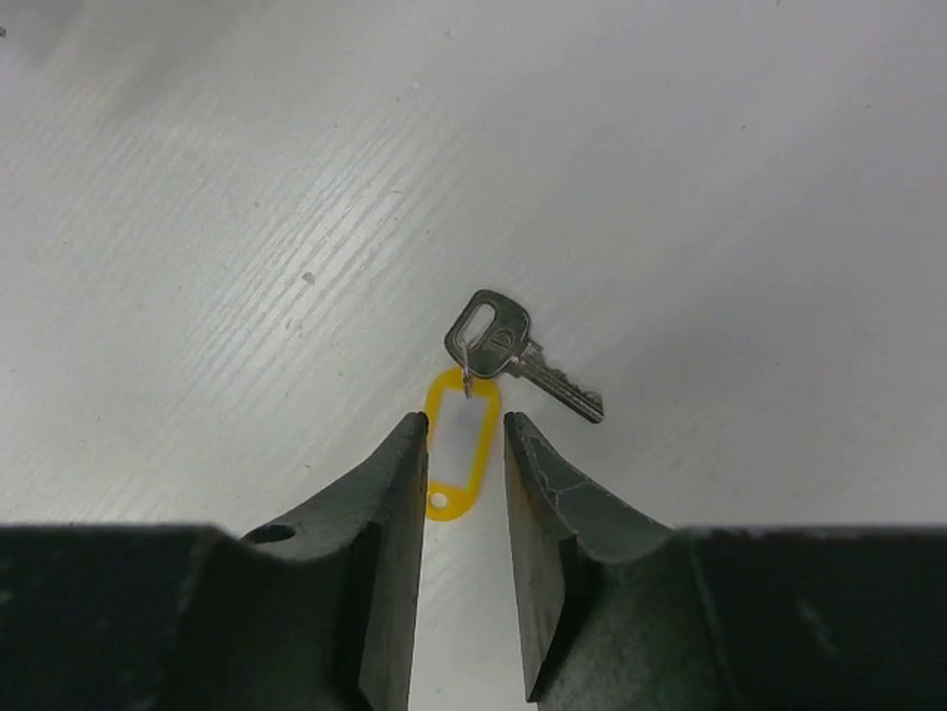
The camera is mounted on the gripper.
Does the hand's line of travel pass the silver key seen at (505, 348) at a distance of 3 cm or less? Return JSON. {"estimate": true}
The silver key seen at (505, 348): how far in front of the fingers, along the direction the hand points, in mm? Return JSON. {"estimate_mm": 29}
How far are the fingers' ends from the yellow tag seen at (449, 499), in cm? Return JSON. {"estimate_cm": 4.1}
